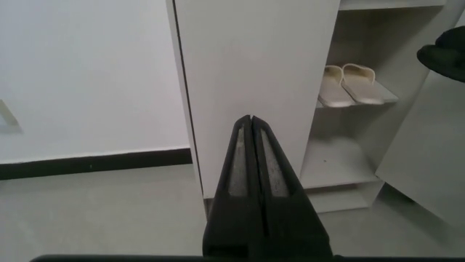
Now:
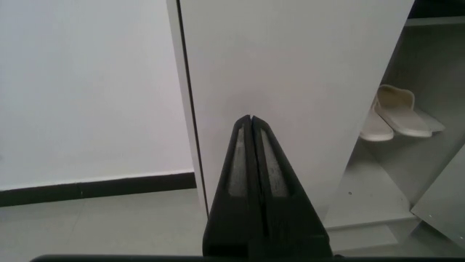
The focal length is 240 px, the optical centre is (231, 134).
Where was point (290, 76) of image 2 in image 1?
[258, 44]
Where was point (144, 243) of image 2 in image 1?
[147, 207]
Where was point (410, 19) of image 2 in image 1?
[351, 4]
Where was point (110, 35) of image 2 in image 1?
[119, 22]
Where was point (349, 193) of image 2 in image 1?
[324, 160]
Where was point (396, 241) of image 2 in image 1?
[365, 204]
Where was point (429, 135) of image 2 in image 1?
[382, 102]
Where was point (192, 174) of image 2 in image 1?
[189, 149]
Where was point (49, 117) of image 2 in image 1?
[64, 95]
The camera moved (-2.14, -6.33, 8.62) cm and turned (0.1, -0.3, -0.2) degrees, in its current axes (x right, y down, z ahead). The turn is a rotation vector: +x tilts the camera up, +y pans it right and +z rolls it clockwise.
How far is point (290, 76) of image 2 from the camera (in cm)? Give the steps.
In image 1: (258, 44)
Lens distortion: small
Corrected for the turn = (258, 44) rotated by (-0.1, 0.3, 0.2) degrees = (260, 45)
Shift in y = 45 - 76 = -31 px
Pixels from centre = 45 - 134 = -89 px
Depth = (focal length * move down - pixels from centre * move ahead) / shift = (240 * (-6.33) - (-89) * 8.62) / (-31) = (-1519.2 - (-767.18)) / (-31) = -752.02 / (-31) = 24.3 cm
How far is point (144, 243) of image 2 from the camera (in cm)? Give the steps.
In image 1: (147, 207)
Lens distortion: small
Corrected for the turn = (147, 207) rotated by (-0.1, 0.3, 0.2) degrees = (148, 207)
Shift in y = 207 - 243 = -36 px
Pixels from centre = 207 - 134 = 73 px
Depth = (focal length * move down - pixels from centre * move ahead) / shift = (240 * (-6.33) - 73 * 8.62) / (-36) = (-1519.2 - 629.26) / (-36) = -2148.46 / (-36) = 59.7 cm
